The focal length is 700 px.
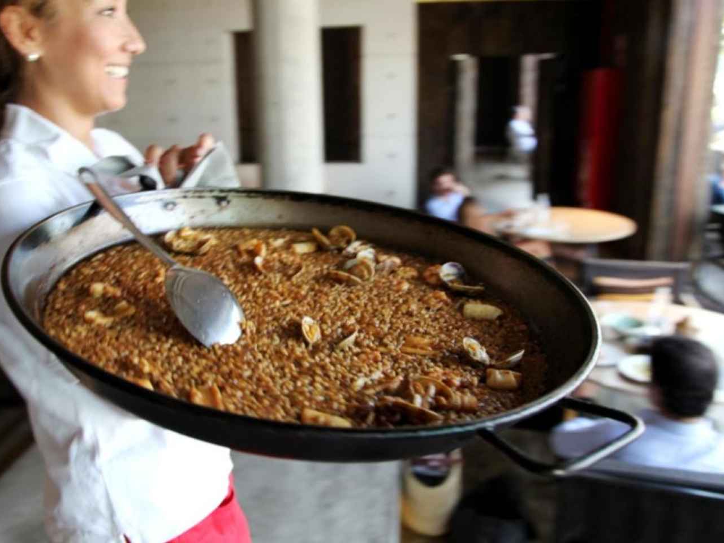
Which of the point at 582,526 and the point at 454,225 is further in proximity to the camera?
the point at 582,526

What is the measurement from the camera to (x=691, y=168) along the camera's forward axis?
526 cm

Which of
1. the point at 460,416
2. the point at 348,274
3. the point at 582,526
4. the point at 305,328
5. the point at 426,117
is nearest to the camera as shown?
the point at 460,416

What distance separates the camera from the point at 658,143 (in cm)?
529

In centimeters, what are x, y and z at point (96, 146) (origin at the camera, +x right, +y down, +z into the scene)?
(-48, -23, 123)

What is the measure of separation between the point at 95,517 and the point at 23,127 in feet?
1.95

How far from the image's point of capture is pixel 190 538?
1086 mm

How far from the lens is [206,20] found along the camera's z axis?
6.23 m

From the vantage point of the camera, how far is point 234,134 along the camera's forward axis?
643cm

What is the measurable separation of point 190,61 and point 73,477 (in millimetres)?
5912

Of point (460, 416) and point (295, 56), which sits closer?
point (460, 416)

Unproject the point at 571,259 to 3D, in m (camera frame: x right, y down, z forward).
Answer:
(1.35, -0.08, 4.62)

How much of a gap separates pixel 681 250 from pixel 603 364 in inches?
120

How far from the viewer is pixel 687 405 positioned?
215 cm

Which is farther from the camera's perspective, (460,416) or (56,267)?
(56,267)

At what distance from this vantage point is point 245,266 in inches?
39.5

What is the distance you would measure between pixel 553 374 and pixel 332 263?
1.28 ft

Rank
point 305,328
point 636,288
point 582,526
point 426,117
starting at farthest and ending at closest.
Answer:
point 426,117 → point 636,288 → point 582,526 → point 305,328

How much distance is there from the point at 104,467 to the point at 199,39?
5.92m

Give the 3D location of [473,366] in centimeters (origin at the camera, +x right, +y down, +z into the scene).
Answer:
(13, 11, 80)

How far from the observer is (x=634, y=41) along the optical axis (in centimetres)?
566

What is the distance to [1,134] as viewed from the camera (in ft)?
3.40

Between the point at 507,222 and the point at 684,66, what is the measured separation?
1862mm
